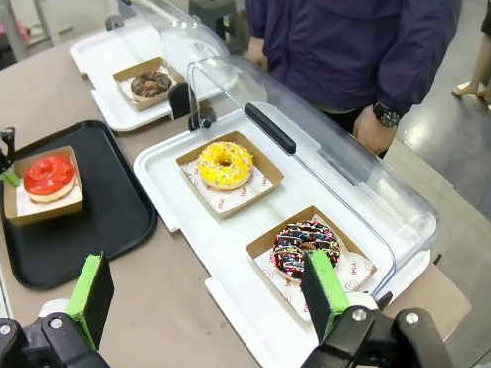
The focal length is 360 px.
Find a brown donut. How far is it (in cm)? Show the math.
Position in the image: (148, 85)
Edges: (132, 91), (168, 77)
Apparent size = sqrt((168 - 132)^2 + (91 - 77)^2) = 39 px
Actual size: about 8.7 cm
Depth = focal length * actual size / apparent size = 360 * 8.7 / 39 = 80.3 cm
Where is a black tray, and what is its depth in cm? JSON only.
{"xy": [115, 219], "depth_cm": 56.8}
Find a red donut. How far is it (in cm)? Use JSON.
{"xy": [49, 178], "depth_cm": 54.6}
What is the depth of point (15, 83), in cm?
89.5
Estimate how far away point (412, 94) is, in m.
0.571
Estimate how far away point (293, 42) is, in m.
0.695
